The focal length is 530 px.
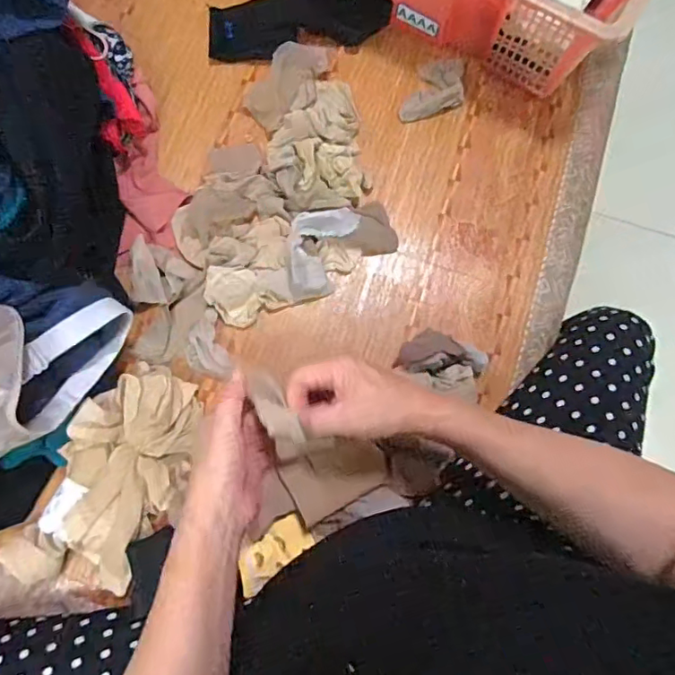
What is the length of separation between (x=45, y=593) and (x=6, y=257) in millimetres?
342

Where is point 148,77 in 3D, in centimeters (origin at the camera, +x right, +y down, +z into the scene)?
(-24.6, -33.9, 65.5)

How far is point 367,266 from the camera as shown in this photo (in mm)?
643

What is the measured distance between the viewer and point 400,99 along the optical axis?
0.672 meters

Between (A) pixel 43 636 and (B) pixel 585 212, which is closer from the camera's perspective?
(A) pixel 43 636

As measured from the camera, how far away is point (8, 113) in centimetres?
47.3

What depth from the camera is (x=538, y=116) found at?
2.231 ft

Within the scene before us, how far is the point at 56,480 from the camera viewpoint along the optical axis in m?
0.571

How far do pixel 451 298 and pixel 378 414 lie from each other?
256mm

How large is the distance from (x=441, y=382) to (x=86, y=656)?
1.381ft

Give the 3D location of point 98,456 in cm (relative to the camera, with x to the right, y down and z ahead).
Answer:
(-24.3, 11.9, 54.5)

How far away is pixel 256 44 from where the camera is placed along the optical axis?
67.1 centimetres

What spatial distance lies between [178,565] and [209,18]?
661 mm

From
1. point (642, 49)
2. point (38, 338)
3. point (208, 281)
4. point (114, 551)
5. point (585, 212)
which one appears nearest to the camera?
point (38, 338)

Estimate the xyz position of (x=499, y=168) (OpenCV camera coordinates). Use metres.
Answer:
(0.206, -0.216, 0.665)

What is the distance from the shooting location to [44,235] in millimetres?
505

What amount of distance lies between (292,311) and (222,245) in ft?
0.369

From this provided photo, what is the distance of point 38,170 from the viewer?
49.9 centimetres

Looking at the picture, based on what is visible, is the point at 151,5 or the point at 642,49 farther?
the point at 642,49

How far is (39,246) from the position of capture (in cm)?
50.0

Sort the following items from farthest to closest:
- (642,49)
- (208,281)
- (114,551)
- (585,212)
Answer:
(642,49) > (585,212) > (208,281) > (114,551)

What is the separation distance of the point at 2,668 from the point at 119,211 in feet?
1.510

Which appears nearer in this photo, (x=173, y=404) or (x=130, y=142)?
(x=173, y=404)
